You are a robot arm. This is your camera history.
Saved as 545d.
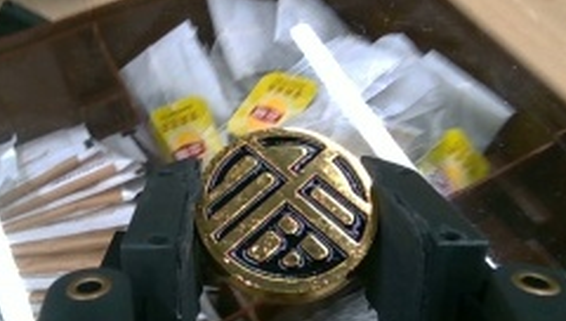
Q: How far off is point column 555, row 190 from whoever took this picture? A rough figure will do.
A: approx. 19 cm
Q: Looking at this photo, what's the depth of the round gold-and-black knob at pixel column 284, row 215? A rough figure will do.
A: approx. 9 cm
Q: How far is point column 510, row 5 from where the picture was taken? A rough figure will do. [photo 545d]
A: approx. 30 cm
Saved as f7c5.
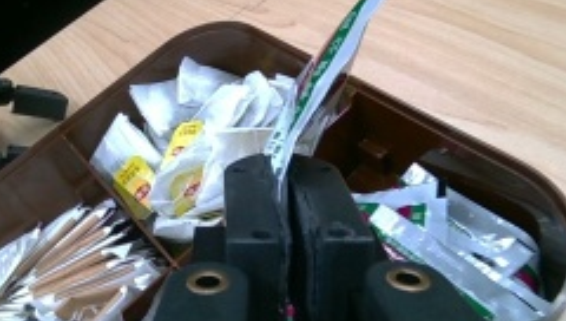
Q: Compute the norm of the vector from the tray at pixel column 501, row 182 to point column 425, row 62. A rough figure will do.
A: approx. 14 cm
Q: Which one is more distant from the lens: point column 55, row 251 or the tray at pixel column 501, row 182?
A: point column 55, row 251
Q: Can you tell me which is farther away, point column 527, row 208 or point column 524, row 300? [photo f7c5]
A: point column 527, row 208
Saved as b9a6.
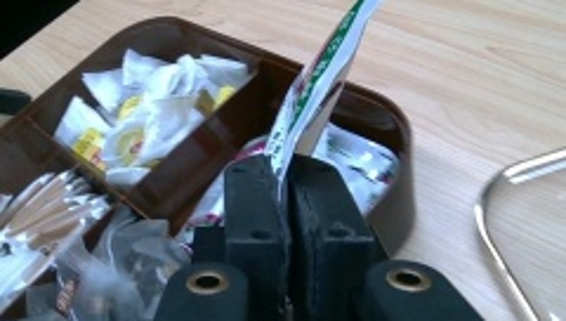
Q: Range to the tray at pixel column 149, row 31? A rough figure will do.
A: approx. 39 cm
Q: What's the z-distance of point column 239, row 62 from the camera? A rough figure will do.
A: approx. 35 cm
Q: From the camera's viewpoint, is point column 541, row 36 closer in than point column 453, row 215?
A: no
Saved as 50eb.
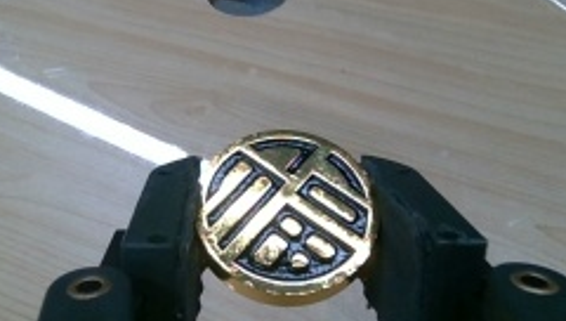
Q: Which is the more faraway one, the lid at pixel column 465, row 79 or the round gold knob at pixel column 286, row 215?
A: the lid
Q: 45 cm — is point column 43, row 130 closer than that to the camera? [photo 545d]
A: yes
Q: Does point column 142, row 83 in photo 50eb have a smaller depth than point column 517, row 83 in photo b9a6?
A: yes
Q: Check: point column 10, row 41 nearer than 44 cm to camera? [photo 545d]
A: yes
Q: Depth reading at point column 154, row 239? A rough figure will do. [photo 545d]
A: approx. 7 cm
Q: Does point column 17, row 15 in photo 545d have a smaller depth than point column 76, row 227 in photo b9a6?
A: yes
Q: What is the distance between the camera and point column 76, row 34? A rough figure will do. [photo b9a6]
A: approx. 52 cm
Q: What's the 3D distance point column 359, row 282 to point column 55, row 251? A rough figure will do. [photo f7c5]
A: approx. 24 cm
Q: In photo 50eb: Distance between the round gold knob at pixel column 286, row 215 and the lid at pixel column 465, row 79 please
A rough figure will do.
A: approx. 20 cm
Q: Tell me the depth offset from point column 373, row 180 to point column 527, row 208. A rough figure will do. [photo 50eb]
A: approx. 12 cm
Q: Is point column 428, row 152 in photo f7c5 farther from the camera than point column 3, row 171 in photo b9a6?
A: no
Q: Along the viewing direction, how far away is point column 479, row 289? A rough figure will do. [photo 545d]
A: approx. 8 cm
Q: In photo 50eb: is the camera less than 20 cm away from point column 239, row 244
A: yes
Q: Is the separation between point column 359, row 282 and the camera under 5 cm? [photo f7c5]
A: no
